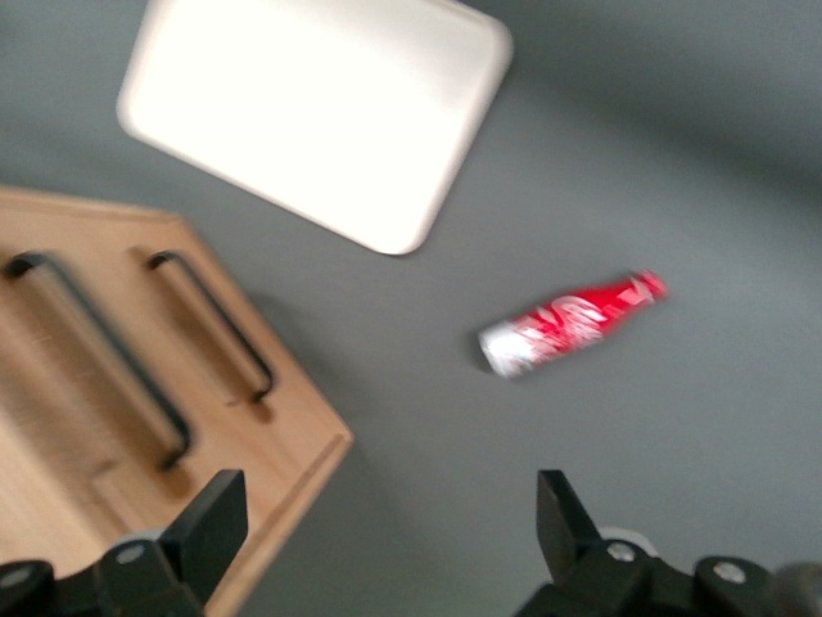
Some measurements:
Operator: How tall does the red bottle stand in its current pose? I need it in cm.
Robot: 3.6 centimeters
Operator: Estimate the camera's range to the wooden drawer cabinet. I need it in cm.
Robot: 33.6 centimeters
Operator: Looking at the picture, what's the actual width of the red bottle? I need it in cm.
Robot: 5.6 centimeters
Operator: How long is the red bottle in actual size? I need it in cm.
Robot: 20.3 centimeters
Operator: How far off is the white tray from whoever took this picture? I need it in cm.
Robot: 54.0 centimeters
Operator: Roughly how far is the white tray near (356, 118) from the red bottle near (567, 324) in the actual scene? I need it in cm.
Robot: 31.6 centimeters
